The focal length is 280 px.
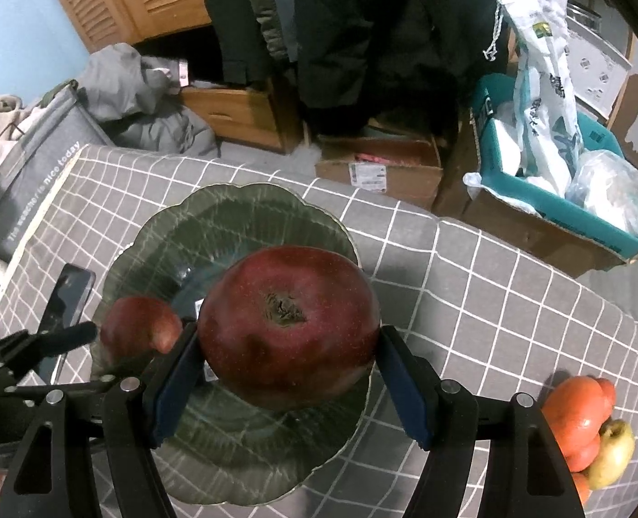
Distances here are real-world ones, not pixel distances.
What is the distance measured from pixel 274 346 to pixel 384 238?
0.533ft

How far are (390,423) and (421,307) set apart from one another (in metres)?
0.085

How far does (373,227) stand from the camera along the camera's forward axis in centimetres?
22.9

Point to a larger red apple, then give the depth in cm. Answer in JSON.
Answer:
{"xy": [288, 321], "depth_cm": 8.4}

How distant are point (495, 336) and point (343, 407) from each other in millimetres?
132

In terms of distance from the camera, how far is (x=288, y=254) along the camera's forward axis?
100 millimetres

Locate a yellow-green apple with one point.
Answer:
(612, 454)

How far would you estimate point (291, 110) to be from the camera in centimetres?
67.6

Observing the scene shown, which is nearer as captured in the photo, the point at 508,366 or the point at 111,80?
the point at 508,366

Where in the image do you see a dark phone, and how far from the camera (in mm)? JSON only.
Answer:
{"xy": [67, 299], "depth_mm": 244}

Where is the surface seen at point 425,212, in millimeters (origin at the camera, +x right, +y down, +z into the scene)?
(91, -39, 227)

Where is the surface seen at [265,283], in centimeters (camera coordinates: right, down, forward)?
(-1.7, 0.8, 9.0)

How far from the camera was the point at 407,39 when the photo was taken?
0.336m

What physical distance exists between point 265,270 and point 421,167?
20.54 inches

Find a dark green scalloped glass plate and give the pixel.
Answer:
[229, 454]

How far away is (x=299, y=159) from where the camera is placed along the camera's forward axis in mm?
775

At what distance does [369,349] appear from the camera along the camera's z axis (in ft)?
0.322

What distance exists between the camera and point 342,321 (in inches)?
3.51

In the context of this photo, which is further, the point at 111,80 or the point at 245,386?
the point at 111,80

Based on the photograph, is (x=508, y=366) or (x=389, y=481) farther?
(x=508, y=366)

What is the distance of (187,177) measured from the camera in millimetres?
281
